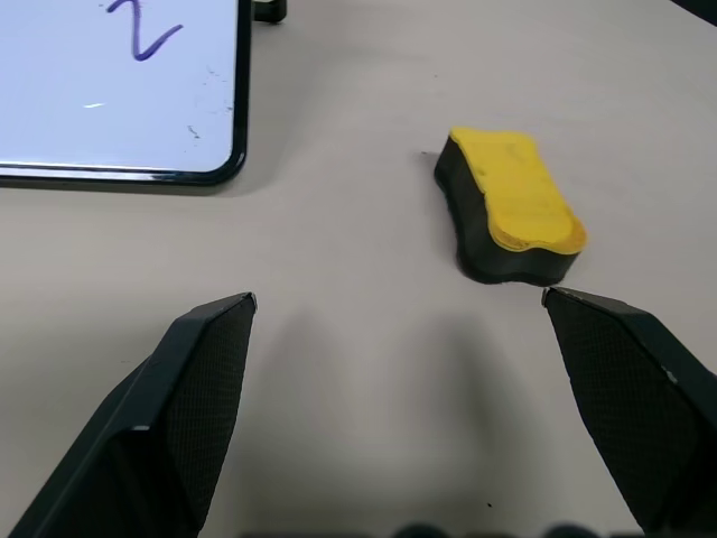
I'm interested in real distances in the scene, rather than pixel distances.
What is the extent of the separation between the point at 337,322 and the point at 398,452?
3.9 centimetres

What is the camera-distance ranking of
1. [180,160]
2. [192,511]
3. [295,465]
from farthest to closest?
[180,160] → [295,465] → [192,511]

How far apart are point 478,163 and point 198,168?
9.5 centimetres

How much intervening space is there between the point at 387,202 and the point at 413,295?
4.3cm

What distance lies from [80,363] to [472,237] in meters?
0.118

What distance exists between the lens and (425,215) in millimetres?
168

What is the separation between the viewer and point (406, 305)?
0.455ft

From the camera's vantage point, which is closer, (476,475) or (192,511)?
(192,511)

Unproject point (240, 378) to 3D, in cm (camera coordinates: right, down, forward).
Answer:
(-2.3, 2.2, 9.0)

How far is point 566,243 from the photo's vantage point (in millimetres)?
135

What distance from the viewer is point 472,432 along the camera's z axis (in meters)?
0.113

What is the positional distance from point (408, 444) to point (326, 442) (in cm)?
2.0

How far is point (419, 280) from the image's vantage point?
147 mm

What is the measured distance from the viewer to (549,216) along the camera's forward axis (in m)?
0.141

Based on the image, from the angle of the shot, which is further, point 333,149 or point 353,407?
point 333,149

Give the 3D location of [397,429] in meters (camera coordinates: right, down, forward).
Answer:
(0.011, 0.041, 0.112)

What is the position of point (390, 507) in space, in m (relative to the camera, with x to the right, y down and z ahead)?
(0.009, 0.055, 0.101)

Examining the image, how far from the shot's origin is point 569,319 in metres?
0.092

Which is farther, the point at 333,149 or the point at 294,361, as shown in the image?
the point at 333,149

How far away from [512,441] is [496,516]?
0.018 m

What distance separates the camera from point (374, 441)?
0.109 meters

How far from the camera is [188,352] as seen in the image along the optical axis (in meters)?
0.068

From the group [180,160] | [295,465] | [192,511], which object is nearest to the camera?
[192,511]
